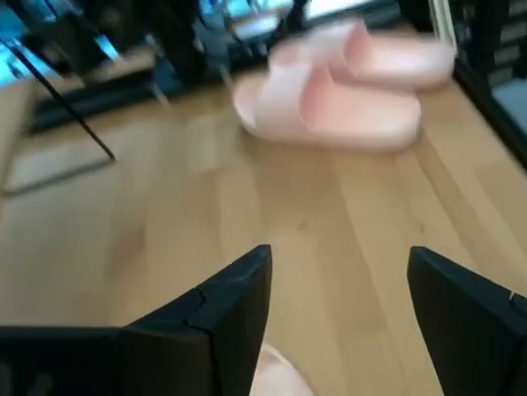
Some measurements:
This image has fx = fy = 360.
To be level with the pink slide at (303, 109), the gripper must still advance 33.9 cm.
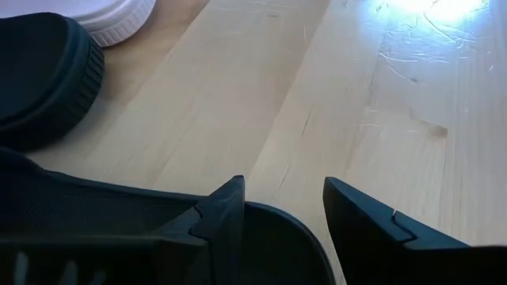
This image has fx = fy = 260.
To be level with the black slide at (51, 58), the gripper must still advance 5.2 cm.
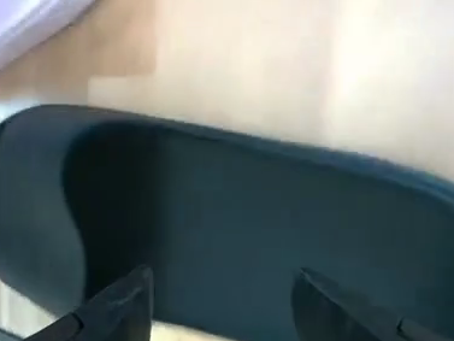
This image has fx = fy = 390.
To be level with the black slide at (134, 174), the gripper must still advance 9.3 cm.
